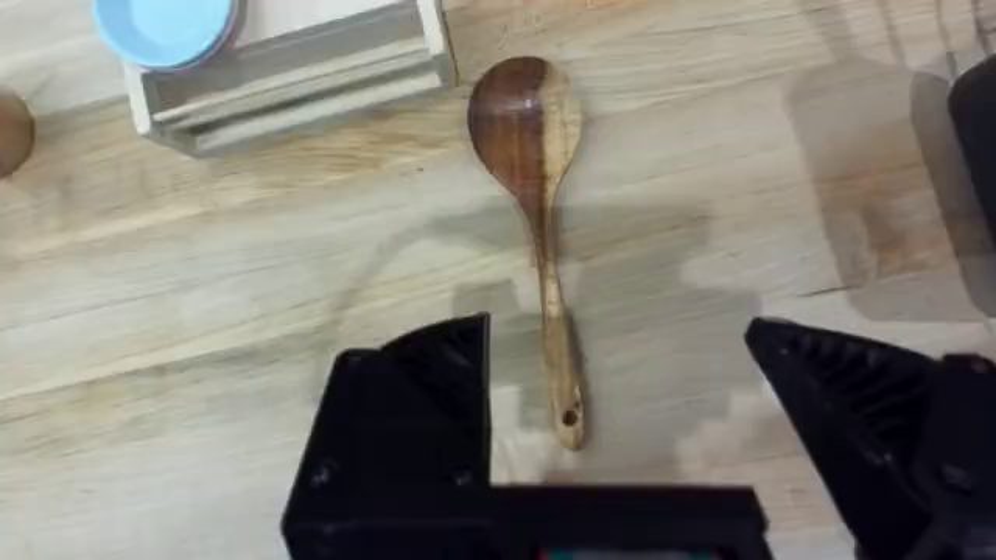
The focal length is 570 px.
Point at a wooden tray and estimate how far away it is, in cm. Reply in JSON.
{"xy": [296, 78], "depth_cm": 33.0}
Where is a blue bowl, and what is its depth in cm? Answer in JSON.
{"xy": [164, 24], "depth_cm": 30.9}
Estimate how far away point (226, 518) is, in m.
0.37
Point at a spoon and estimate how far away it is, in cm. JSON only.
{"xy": [539, 185], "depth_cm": 35.0}
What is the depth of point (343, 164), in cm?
36.9
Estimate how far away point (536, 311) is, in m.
0.36
